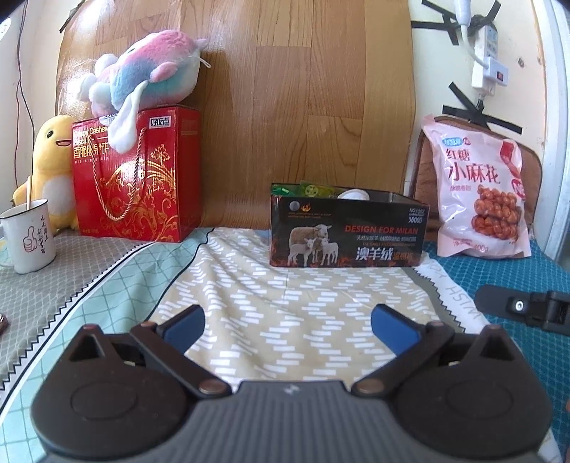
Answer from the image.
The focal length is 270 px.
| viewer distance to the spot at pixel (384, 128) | 39.5 cm |
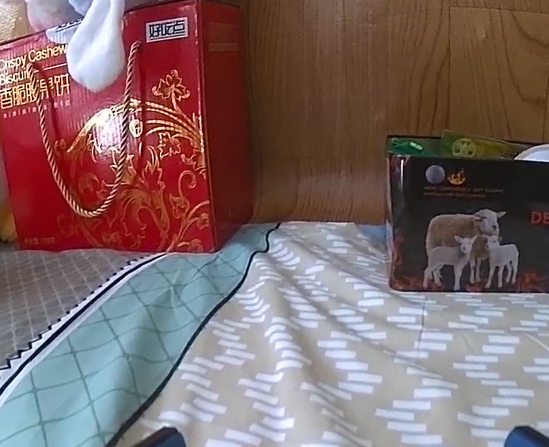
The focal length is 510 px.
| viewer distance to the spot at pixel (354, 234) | 39.1 cm |
